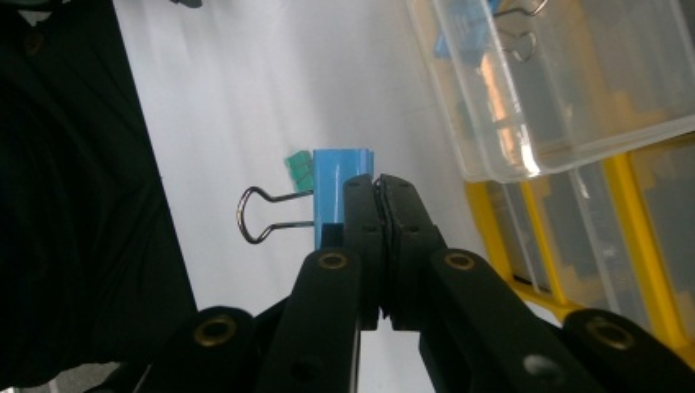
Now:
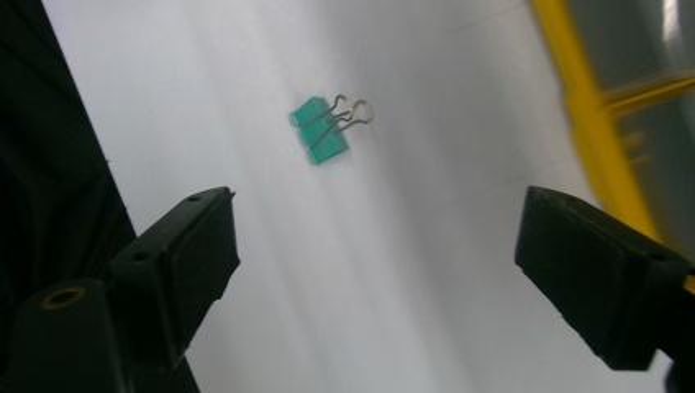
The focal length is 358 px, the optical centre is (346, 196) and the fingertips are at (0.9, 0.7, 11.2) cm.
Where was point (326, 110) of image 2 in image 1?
[309, 160]
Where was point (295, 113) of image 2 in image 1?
[289, 159]
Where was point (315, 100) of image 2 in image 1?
[302, 153]
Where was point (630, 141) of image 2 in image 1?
[495, 198]
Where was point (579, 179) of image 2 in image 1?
[470, 220]
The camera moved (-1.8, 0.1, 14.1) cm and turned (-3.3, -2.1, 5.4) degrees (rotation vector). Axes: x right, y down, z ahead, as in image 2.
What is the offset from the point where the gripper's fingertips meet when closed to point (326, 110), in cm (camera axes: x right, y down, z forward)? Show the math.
Match in image 1: (309, 160)
Lens distortion: small
Without the rotation = (309, 160) rotated by (3.3, 2.1, -5.4) degrees = (318, 142)
Shift in y = 142 - 110 = 32 px
Pixels from centre = 142 - 196 = -54 px
Depth = (focal length × move down - pixels from centre × move ahead) / shift = (358 × 0.1 - (-54) × 14.1) / 32 = (35.8 - (-761.4)) / 32 = 797.2 / 32 = 24.9 cm
Right of the camera = (x - centre x) × depth / focal length = (326 - 346) × 24.9 / 358 = -1.4 cm
Down from the camera = (y - centre y) × depth / focal length = (110 - 196) × 24.9 / 358 = -6.0 cm
Offset = (right, down, depth) - fingertips = (-1.4, -6.0, 24.9) - (0.9, 0.7, 11.2) = (-2.3, -6.7, 13.7) cm
Would the fingertips close on that exact spot? no
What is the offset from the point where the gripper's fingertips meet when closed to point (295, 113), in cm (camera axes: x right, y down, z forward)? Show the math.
Match in image 1: (289, 159)
Lens distortion: small
Without the rotation = (289, 159) rotated by (3.3, 2.1, -5.4) degrees = (298, 143)
Shift in y = 143 - 113 = 30 px
Pixels from centre = 143 - 196 = -53 px
Depth = (focal length × move down - pixels from centre × move ahead) / shift = (358 × 0.1 - (-53) × 14.1) / 30 = (35.8 - (-747.3)) / 30 = 783.1 / 30 = 26.1 cm
Right of the camera = (x - centre x) × depth / focal length = (295 - 346) × 26.1 / 358 = -3.7 cm
Down from the camera = (y - centre y) × depth / focal length = (113 - 196) × 26.1 / 358 = -6.1 cm
Offset = (right, down, depth) - fingertips = (-3.7, -6.1, 26.1) - (0.9, 0.7, 11.2) = (-4.6, -6.8, 14.9) cm
Would the fingertips close on that exact spot? no
